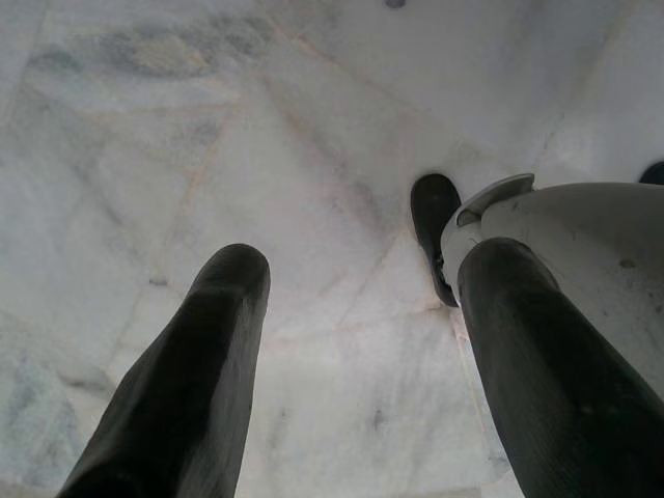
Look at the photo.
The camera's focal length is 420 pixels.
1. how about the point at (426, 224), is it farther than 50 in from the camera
no
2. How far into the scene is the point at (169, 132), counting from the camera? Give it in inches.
In camera coordinates, the point at (169, 132) has a depth of 24.4 in.
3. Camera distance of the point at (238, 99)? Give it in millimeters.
From where the picture was taken, the point at (238, 99) is about 597 mm away.
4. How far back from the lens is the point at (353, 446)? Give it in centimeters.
The estimated depth of the point at (353, 446) from the camera is 67.3 cm.
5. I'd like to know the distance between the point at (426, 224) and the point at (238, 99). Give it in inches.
The straight-line distance between the point at (426, 224) and the point at (238, 99) is 12.6 in.
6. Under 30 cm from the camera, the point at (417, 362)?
no
